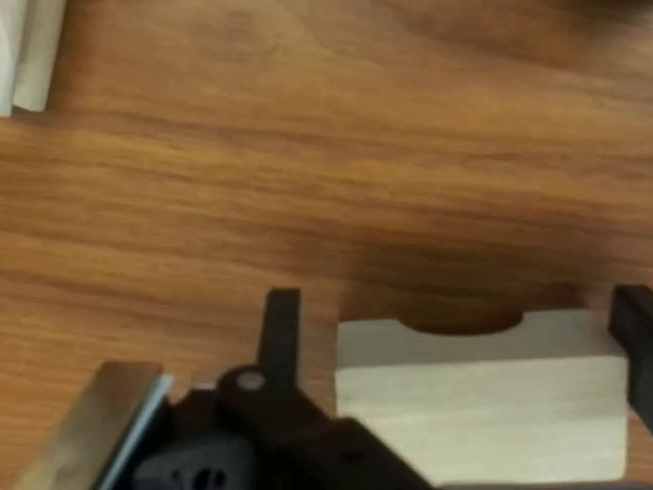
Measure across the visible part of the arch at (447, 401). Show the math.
Real size ≈ 6.1 cm
Edges: (337, 407), (626, 393)
Size in pixels = √((626 - 337)² + (407 - 393)²) = 289 px
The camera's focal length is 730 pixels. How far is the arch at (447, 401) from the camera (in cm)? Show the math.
Depth = focal length × real size / size in pixels = 730 × 6.1 / 289 = 15.4 cm
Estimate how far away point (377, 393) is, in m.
0.15
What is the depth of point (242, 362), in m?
0.19
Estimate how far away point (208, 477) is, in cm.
11.5
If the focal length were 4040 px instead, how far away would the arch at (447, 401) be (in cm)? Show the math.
Depth = focal length × real size / size in pixels = 4040 × 6.1 / 289 = 85.3 cm
